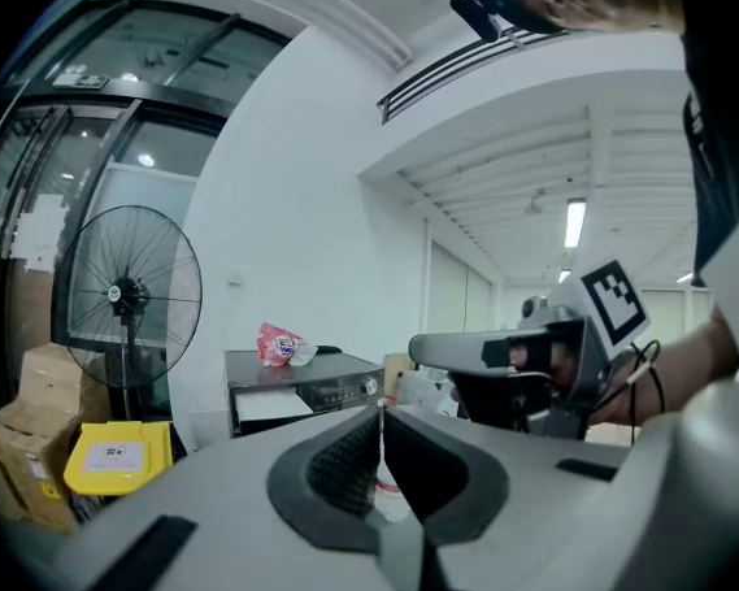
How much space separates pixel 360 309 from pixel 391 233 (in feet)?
3.079

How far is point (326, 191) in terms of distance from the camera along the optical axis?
5.136 ft

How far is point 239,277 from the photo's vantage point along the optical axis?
3.702 ft

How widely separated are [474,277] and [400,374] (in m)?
2.920

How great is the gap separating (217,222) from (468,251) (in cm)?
346.6

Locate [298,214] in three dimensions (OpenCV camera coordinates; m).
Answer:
(-0.544, -0.617, 1.402)

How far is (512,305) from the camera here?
4175 mm

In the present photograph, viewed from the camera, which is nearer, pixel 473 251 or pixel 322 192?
pixel 322 192

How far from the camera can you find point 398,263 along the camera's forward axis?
2.131m

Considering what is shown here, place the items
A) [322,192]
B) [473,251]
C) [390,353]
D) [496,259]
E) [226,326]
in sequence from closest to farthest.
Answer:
[226,326] < [322,192] < [390,353] < [473,251] < [496,259]

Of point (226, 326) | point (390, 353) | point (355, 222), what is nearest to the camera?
point (226, 326)

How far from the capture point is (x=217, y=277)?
1036mm

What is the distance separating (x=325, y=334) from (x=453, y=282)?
2533 mm

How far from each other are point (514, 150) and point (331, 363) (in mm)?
2296

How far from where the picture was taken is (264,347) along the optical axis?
0.713 m

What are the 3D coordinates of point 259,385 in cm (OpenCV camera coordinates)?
(-32.0, 25.4, 49.0)

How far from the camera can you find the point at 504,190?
1884 mm

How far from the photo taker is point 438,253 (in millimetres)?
2888

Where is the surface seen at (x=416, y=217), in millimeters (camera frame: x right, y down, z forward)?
(602, -1024, 2428)

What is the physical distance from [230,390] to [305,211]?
53.68 inches

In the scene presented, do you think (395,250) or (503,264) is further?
(503,264)

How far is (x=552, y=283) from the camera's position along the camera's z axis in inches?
142.16

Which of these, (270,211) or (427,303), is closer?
(270,211)
